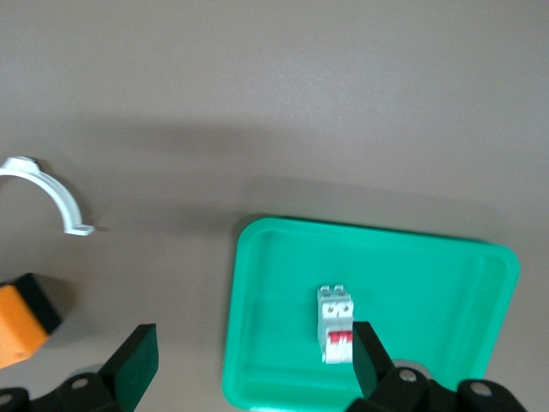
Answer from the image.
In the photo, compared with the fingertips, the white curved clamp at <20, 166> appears higher.
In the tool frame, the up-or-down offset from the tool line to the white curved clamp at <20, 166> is 8 centimeters up.
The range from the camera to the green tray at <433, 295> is 42 centimeters.
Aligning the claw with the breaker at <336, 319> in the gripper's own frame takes 8 centimeters right and 9 centimeters down.
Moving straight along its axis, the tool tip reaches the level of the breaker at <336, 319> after 20 centimeters.
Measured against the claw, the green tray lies right.
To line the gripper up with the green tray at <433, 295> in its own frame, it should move 21 centimeters right and 8 centimeters down.
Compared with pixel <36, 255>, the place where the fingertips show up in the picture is lower.
